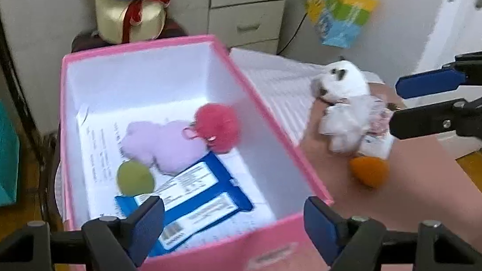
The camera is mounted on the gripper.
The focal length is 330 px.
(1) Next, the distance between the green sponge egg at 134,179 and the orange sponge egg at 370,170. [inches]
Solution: My estimate is 11.3 inches.
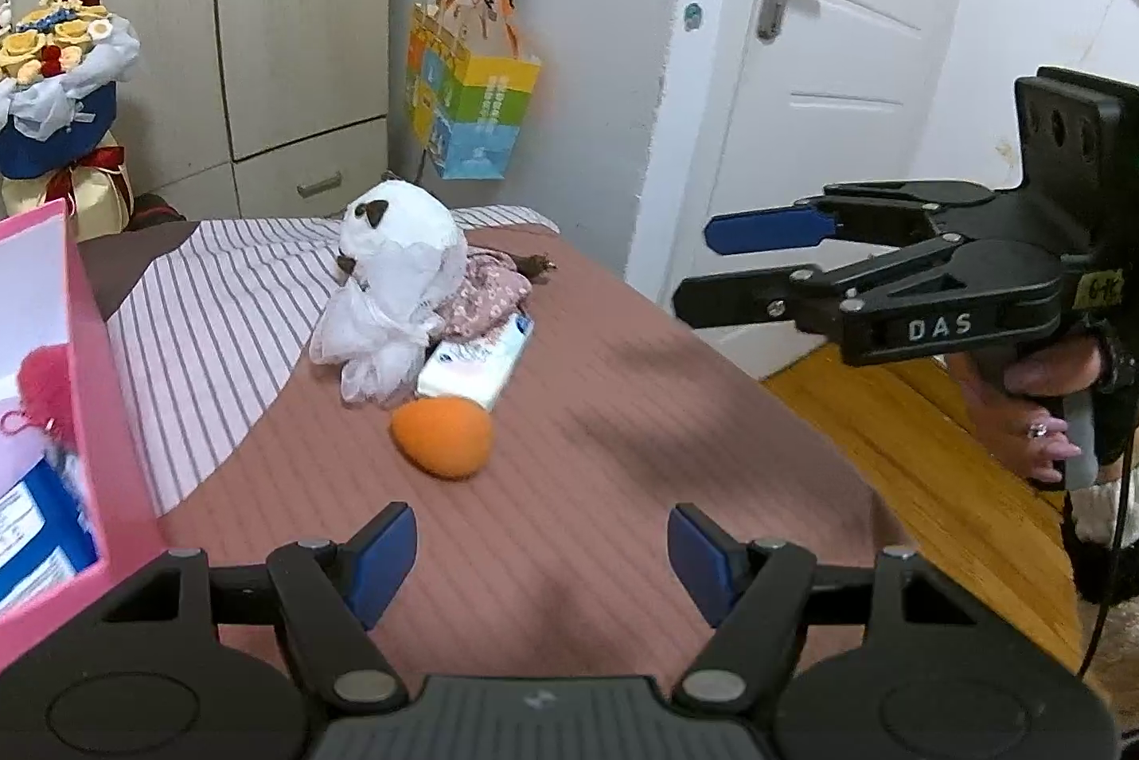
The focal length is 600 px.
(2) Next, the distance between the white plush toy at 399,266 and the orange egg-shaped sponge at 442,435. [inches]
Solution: My estimate is 3.7 inches.
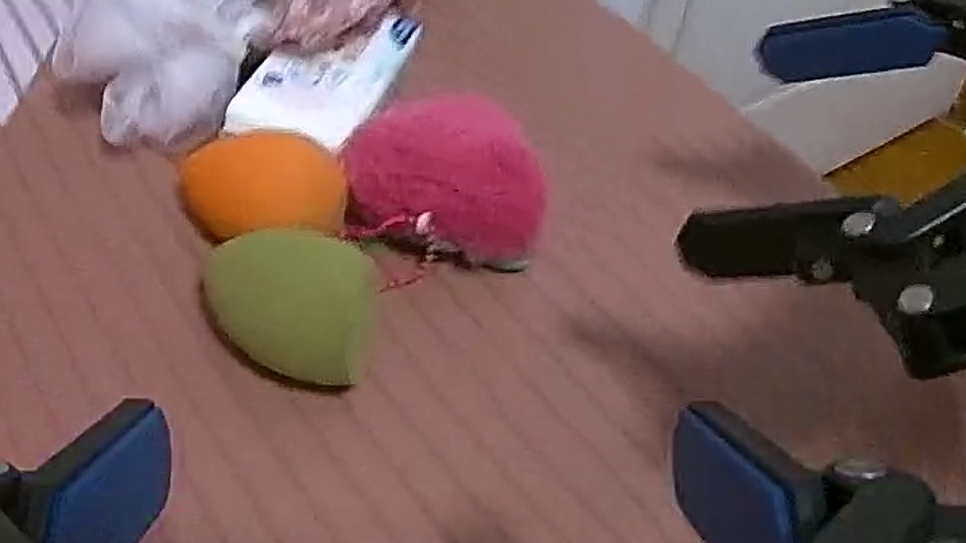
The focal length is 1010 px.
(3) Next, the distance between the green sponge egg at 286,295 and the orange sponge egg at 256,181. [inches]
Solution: My estimate is 1.8 inches.
